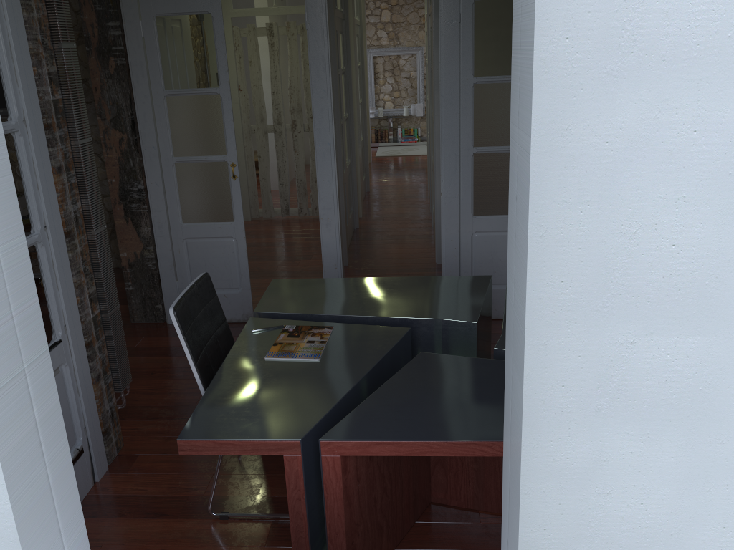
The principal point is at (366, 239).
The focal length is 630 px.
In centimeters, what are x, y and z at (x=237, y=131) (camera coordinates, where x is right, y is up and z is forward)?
(-141, 118, 692)

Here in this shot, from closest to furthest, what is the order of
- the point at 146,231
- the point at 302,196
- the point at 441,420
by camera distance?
the point at 441,420 → the point at 146,231 → the point at 302,196

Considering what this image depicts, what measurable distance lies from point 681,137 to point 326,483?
1.47m

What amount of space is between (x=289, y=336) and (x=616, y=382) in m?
1.64

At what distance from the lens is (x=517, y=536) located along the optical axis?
3.81 feet

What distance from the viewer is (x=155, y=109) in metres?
4.07

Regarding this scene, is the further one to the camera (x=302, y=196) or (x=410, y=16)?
(x=410, y=16)

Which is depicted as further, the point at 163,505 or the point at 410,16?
the point at 410,16

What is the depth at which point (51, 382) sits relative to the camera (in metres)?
1.34

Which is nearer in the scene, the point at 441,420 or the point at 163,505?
the point at 441,420

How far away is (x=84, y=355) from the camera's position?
2754mm

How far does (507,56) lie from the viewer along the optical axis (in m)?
3.85

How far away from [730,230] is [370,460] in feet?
4.62

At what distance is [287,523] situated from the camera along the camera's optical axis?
2549mm

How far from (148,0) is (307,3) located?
3.22 feet

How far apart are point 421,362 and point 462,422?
0.43 metres

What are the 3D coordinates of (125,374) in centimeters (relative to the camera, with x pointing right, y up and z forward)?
(-117, -65, 308)

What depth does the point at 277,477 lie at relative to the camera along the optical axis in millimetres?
2832

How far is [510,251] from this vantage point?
1170 millimetres

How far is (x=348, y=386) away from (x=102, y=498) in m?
1.32

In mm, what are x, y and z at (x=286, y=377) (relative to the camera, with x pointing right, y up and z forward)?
(-299, -511, 2355)

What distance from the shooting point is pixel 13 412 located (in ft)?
3.99

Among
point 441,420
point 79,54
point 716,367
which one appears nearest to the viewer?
point 716,367
